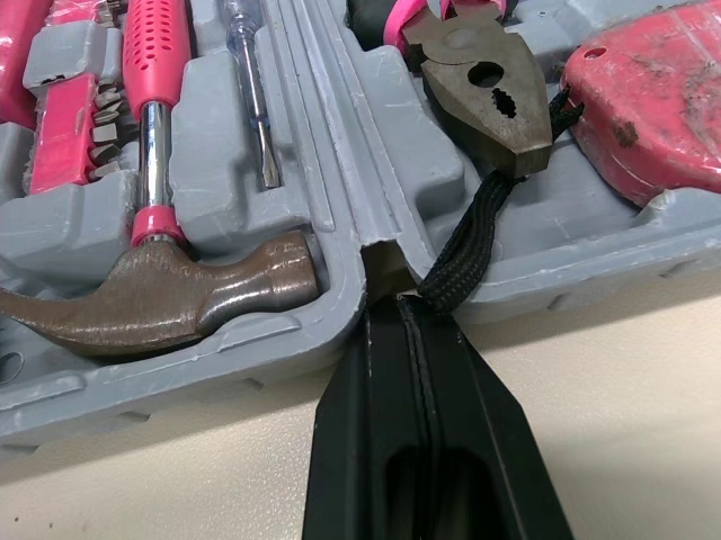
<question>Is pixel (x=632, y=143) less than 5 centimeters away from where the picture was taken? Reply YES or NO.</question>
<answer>NO</answer>
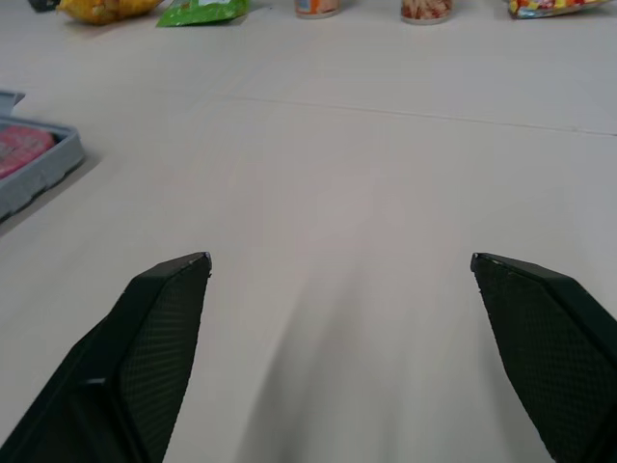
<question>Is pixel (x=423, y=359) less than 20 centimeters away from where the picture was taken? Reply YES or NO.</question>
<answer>YES</answer>
